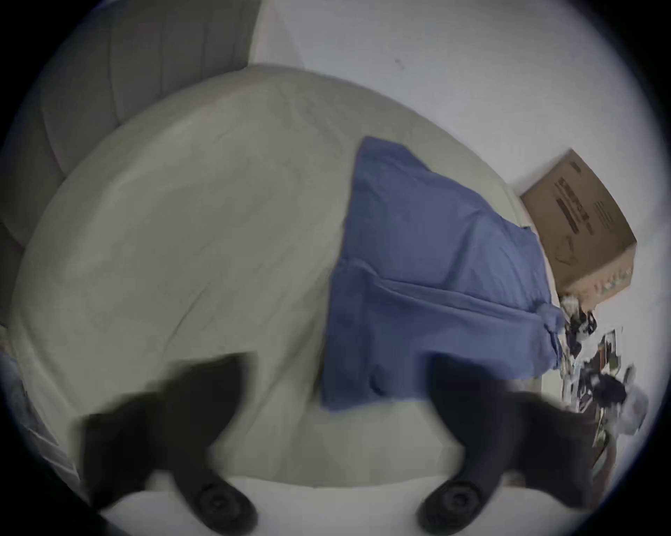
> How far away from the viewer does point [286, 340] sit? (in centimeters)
Close to 14.1 centimeters.
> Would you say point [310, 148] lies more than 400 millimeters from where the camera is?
no
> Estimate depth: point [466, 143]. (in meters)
0.665 meters.
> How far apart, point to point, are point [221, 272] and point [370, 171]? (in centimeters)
They're about 23.6 centimeters apart.
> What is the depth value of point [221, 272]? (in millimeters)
Maybe 146 millimeters.
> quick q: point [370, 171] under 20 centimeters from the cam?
no
